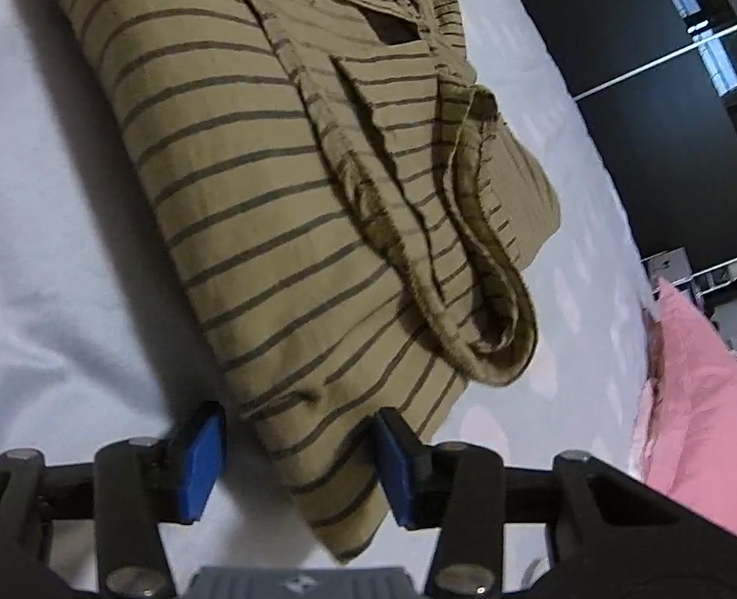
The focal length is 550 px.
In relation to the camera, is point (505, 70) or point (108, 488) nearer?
point (108, 488)

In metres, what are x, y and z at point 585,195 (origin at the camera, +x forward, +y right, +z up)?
(0.826, 0.343, 0.159)

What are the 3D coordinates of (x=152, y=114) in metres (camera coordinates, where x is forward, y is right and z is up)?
(0.127, -0.053, 0.046)

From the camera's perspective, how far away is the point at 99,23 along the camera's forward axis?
0.12 m

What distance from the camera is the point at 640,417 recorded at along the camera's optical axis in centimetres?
69.2

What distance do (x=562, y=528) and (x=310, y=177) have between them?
11.8 cm

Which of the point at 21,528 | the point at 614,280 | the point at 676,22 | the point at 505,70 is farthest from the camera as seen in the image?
the point at 676,22

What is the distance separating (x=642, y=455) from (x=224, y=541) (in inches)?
24.57

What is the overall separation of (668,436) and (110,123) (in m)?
0.74

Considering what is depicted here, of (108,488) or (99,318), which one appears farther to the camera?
(99,318)

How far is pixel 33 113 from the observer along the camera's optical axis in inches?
4.96

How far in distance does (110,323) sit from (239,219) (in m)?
0.04

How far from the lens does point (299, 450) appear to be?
142mm

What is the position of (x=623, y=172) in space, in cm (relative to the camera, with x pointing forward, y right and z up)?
(211.2, 106.3, 50.5)

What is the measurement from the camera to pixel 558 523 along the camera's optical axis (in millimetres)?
80

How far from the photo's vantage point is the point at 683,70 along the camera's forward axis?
188.3 centimetres

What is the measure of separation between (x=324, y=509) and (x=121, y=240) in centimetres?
9.3

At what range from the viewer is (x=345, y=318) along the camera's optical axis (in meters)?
0.16

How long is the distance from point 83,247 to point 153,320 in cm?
2.8

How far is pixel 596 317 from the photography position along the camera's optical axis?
60.8 centimetres

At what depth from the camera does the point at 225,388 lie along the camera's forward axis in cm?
16.0

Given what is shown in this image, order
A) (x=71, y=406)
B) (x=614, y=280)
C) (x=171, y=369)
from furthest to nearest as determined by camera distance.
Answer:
(x=614, y=280)
(x=171, y=369)
(x=71, y=406)
